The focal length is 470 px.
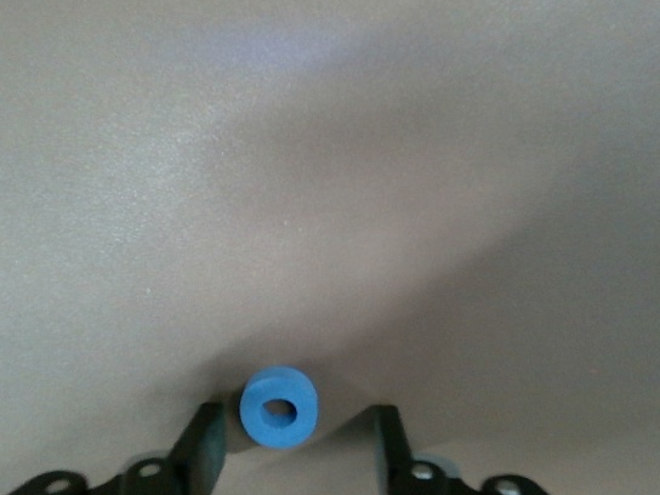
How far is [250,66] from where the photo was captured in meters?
0.132

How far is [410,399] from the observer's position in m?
0.151

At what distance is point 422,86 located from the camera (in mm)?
132

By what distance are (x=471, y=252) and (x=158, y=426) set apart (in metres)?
0.117

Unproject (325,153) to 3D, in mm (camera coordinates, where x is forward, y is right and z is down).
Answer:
(137, -1, -27)

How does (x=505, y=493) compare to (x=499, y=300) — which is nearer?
(x=505, y=493)

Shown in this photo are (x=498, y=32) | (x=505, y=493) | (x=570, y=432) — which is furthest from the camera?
(x=570, y=432)

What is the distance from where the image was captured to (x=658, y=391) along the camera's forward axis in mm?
149

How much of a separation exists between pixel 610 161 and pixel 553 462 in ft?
0.327

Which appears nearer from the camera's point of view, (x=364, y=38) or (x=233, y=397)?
(x=364, y=38)

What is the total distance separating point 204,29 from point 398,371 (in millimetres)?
117

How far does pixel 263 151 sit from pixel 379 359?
2.90 inches

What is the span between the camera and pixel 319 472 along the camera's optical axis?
0.158m

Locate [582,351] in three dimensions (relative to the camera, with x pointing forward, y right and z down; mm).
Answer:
(147, 80, 33)

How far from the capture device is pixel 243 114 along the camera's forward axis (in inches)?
5.31

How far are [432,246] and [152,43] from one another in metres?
0.099

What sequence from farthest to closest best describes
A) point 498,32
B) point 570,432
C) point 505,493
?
point 570,432, point 498,32, point 505,493

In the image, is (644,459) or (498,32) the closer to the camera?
(498,32)

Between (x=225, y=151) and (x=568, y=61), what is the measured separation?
0.327 ft

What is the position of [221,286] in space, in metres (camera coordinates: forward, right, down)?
(0.145, -0.034, 0.012)

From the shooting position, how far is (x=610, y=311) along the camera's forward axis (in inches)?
5.66

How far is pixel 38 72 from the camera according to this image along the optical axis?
0.134 metres

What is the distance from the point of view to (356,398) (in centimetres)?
15.2
